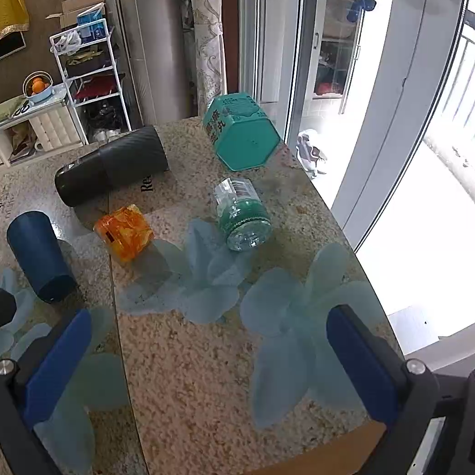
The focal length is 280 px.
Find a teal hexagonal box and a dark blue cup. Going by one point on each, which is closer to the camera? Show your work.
Teal hexagonal box: pixel (244, 138), depth: about 41.1 cm
Dark blue cup: pixel (31, 237), depth: about 31.9 cm
Compare the depths: 31.9 < 41.1
Closer: dark blue cup
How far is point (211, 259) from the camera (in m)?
0.369
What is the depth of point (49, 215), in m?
0.429
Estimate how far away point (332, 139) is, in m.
1.706
